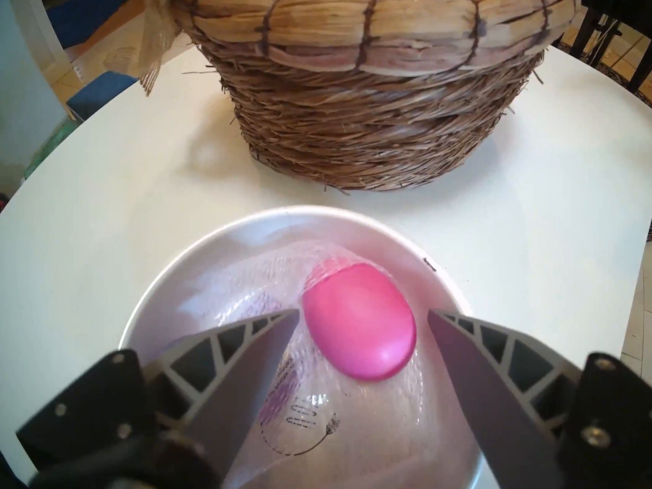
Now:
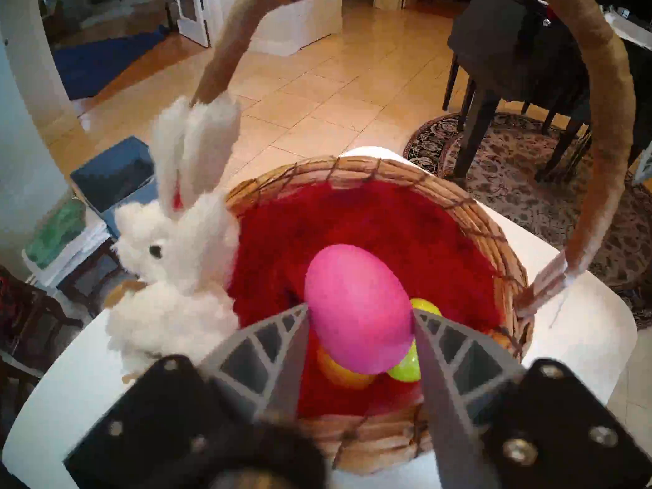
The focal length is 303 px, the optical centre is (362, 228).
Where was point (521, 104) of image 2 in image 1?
hidden
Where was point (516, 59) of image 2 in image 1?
out of view
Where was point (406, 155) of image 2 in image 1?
hidden
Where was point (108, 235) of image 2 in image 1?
hidden
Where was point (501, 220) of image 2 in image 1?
hidden
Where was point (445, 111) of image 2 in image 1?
hidden
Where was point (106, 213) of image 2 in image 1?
hidden
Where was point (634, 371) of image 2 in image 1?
[650, 279]
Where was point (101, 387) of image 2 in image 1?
[78, 177]
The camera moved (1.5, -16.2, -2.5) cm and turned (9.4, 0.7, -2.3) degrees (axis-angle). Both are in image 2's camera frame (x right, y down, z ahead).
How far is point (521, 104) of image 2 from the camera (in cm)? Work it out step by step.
In image 1: hidden, so can't triangulate
Depth ≈ 235.7 cm
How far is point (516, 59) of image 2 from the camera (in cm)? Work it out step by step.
In image 1: out of view, so can't triangulate
Depth ≈ 95.4 cm
